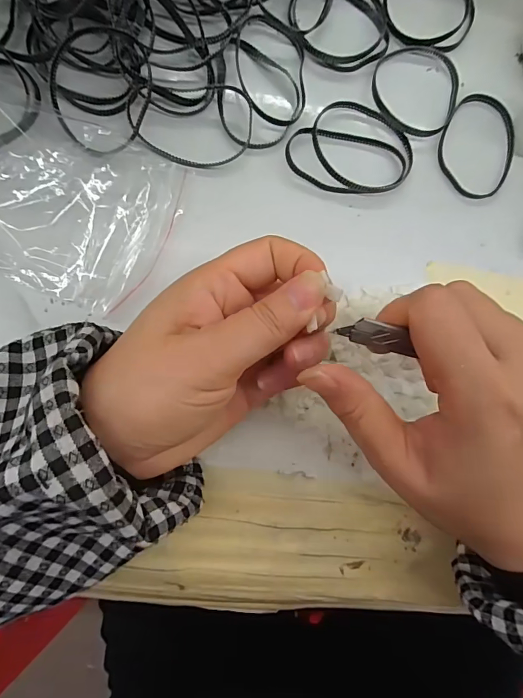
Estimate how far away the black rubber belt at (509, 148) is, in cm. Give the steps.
Endpoints: (475, 93), (475, 199)
Physical size ≈ 6.7 cm
Apparent size = 199 − 93 = 106 px
Focal length ≈ 410 px
Distance from the camera = focal length × physical size ÷ apparent size = 410 × 6.7 ÷ 106 = 25.9 cm
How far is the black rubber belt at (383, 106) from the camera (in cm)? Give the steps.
Endpoints: (414, 45), (415, 137)
Physical size ≈ 5.8 cm
Apparent size = √((415 − 414)² + (137 − 45)²) = 92 px
Distance from the camera = focal length × physical size ÷ apparent size = 410 × 5.8 ÷ 92 = 25.8 cm
